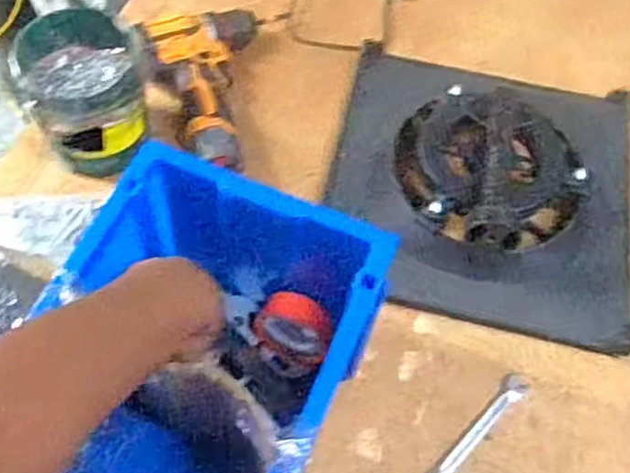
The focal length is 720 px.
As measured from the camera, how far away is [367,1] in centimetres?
86.1

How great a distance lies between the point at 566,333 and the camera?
0.661 metres

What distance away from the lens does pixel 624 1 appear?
2.956 ft

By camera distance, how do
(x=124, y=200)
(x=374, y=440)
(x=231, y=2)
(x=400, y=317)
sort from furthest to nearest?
(x=231, y=2), (x=400, y=317), (x=374, y=440), (x=124, y=200)

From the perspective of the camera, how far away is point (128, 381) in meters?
0.418

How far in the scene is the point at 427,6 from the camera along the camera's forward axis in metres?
0.843

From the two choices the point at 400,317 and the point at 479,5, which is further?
the point at 479,5

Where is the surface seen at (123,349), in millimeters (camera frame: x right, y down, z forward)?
(-113, 66, 418)

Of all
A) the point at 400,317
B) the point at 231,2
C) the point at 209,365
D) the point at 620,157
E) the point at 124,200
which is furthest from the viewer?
the point at 231,2

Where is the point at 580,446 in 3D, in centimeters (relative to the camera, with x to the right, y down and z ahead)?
(22.2, 17.6, 62.1)

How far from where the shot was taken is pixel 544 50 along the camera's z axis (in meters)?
0.851

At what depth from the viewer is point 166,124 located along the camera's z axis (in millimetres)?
788

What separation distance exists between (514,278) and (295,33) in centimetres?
37.8

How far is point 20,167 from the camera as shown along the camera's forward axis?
72.7cm

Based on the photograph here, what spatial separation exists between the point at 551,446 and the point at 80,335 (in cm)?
41.5

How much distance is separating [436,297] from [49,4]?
2.918ft

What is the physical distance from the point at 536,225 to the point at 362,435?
0.885 ft

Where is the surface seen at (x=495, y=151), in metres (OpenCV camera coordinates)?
(0.158, -0.075, 0.639)

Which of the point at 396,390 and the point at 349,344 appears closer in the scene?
the point at 349,344

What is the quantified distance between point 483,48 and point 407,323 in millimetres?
360

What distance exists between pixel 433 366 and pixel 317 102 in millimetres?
313

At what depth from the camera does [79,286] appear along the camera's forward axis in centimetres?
47.4

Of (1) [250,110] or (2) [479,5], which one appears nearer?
(1) [250,110]
